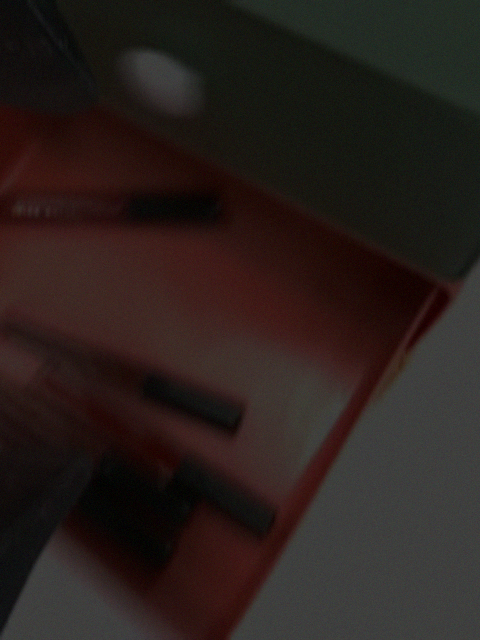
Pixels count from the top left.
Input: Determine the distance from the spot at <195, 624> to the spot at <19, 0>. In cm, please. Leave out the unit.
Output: 22.2
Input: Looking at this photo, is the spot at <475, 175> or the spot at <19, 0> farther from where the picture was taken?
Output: spot at <475, 175>
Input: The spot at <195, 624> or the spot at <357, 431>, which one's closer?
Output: spot at <195, 624>
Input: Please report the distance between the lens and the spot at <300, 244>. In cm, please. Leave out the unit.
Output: 29.0
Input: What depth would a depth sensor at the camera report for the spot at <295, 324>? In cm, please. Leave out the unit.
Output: 28.2
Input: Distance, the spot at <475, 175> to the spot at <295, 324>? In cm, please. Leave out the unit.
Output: 12.7
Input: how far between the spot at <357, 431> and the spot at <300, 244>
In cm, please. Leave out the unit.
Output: 10.7
